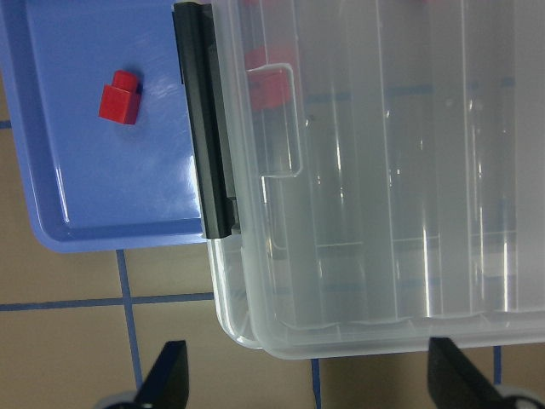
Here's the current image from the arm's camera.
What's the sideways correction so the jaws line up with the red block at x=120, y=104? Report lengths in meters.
left 0.187 metres

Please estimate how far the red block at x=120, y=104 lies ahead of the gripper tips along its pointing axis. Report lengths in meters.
0.297 metres

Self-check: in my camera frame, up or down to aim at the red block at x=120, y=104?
up

